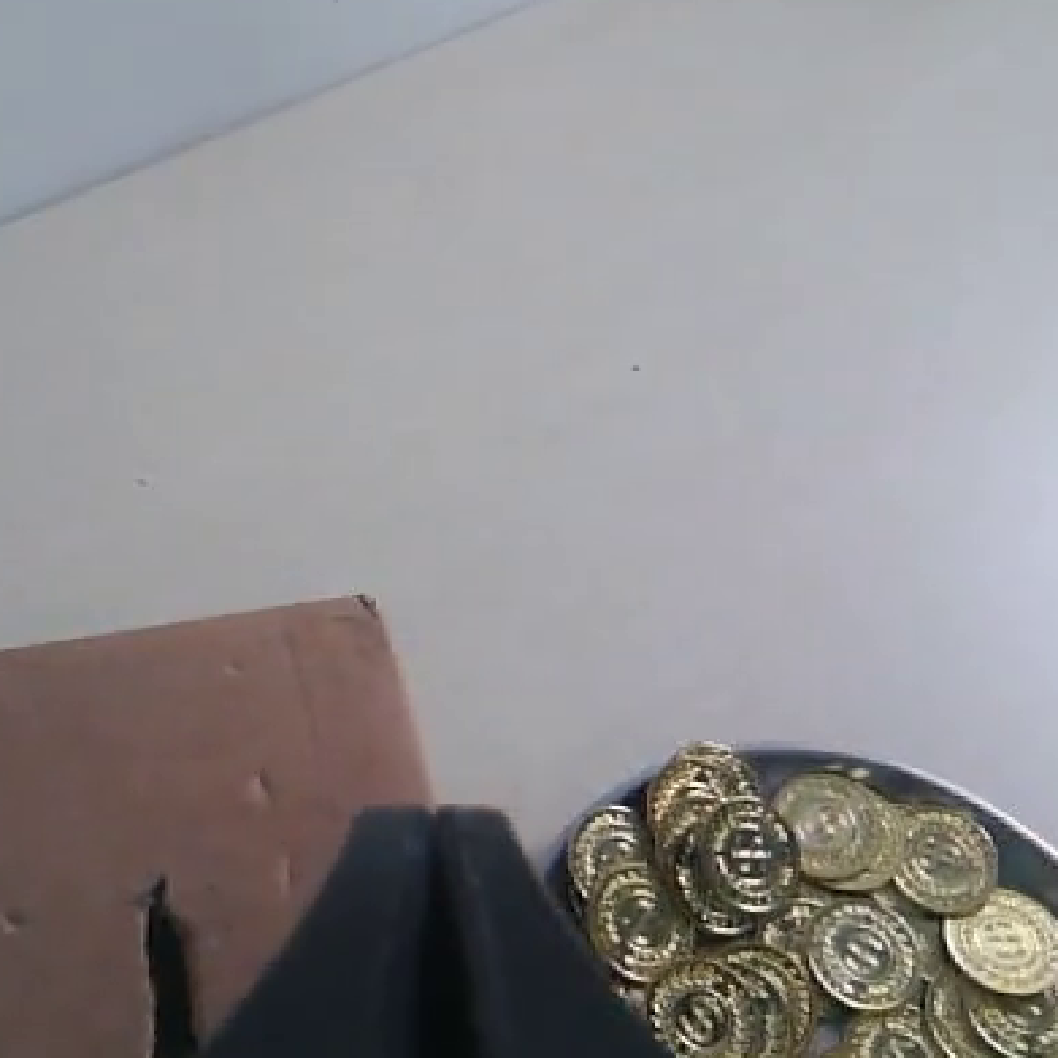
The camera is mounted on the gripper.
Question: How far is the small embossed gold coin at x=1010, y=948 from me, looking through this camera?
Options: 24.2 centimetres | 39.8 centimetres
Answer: 39.8 centimetres

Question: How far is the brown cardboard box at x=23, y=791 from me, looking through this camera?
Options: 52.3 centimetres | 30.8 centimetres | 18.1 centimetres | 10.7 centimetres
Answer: 30.8 centimetres

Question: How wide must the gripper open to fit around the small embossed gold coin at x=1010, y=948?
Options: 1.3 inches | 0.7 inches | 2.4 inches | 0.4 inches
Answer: 1.3 inches

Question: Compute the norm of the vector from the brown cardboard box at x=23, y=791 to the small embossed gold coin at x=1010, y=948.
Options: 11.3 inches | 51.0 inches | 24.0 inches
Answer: 11.3 inches

